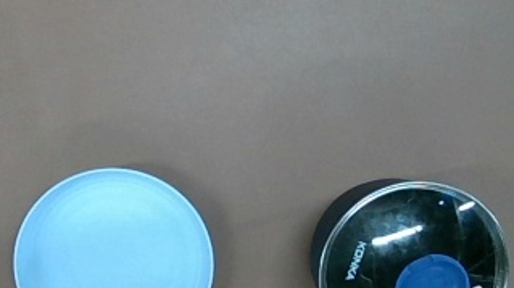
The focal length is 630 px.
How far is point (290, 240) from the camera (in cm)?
64.5
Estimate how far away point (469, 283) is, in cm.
50.3
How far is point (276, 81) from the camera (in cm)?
61.7
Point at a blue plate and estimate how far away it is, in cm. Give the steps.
Location: (115, 251)
Endpoints: (15, 264), (213, 264)
Span in pixels = 213 - 15 = 198 px
Real span: about 20.0 cm
Depth = focal length * real span / span in pixels = 630 * 20.0 / 198 = 63.6 cm
